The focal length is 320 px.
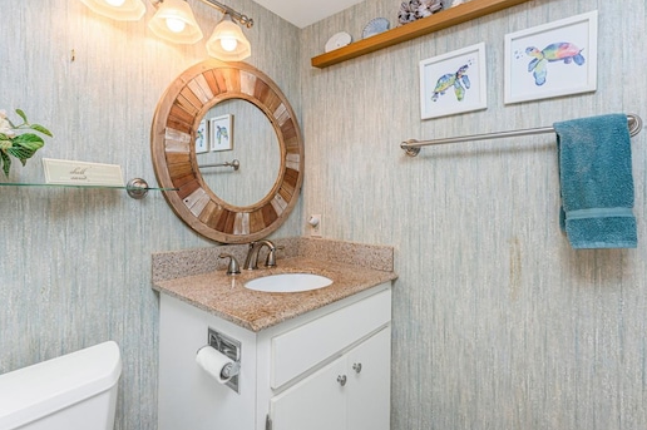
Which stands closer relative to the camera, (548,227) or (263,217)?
(548,227)

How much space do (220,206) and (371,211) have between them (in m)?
0.73

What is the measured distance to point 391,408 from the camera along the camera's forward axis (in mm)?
1506

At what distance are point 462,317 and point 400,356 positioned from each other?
339mm

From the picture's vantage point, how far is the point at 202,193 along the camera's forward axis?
1334mm

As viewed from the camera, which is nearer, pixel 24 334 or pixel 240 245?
pixel 24 334

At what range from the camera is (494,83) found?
125cm

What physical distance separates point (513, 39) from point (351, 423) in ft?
5.07

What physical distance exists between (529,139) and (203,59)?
53.1 inches

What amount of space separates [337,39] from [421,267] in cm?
122

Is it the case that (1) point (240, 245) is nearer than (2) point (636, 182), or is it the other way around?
(2) point (636, 182)

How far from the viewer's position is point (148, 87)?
3.82ft

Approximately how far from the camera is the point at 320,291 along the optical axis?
114 cm

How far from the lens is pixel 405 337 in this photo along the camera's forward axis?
1.47 meters

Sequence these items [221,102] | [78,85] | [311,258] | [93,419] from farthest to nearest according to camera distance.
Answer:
[311,258]
[221,102]
[78,85]
[93,419]

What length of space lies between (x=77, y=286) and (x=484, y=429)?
1591mm

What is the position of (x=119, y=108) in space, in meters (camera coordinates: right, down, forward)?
(-0.75, -0.39, 1.09)

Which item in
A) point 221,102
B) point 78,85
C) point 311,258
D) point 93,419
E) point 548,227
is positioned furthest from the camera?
point 311,258

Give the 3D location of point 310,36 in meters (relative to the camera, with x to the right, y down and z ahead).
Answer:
(-0.08, -1.03, 1.78)

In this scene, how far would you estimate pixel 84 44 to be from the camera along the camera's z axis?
39.3 inches

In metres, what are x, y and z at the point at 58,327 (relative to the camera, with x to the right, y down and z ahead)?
(-0.86, 0.36, 0.97)

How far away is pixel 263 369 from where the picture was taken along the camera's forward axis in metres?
0.89

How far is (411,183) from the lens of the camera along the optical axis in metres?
1.45
